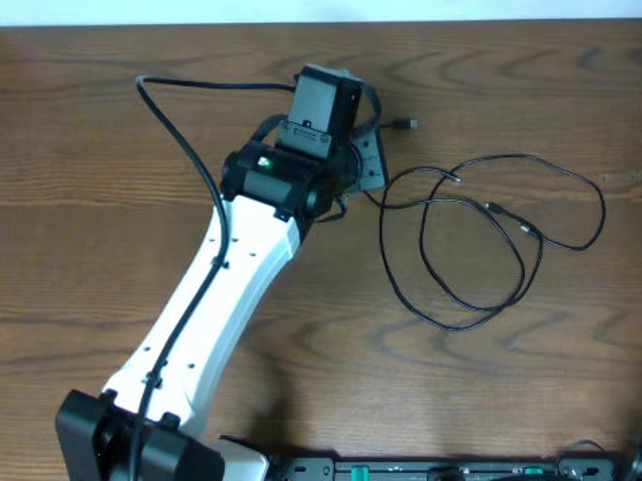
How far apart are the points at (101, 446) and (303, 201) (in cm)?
23.6
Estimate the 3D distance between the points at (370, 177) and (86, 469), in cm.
38.2
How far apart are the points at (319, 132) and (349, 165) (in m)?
0.087
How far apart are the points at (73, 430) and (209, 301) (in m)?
0.119
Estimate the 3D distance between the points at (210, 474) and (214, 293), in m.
0.136
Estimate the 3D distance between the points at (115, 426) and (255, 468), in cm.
22.9
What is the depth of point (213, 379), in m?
0.449
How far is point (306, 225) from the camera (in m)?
0.525
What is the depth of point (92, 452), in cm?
41.1
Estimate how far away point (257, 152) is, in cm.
50.7
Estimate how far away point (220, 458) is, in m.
0.466
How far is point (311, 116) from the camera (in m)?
0.539
